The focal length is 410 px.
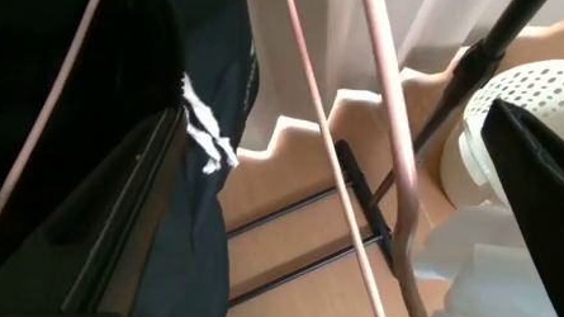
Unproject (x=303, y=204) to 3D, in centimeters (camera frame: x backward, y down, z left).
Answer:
(-115.3, 12.6, -6.0)

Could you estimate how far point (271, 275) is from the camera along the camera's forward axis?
1102mm

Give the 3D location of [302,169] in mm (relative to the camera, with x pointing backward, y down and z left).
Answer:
(-1195, 29, -59)

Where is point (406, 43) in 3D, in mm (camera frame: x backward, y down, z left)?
(-847, -242, -262)

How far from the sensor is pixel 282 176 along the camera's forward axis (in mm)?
1189

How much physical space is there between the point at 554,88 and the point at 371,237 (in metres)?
0.586

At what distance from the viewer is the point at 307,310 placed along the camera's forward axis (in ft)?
3.545

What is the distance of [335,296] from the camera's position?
1.087m

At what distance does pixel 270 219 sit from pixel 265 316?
245 mm

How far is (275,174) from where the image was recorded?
119.1 centimetres

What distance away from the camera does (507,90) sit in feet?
3.253

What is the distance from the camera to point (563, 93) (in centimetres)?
95.5

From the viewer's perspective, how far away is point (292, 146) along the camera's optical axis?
1.217m

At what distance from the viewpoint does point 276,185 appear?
46.52 inches

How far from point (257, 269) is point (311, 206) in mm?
221
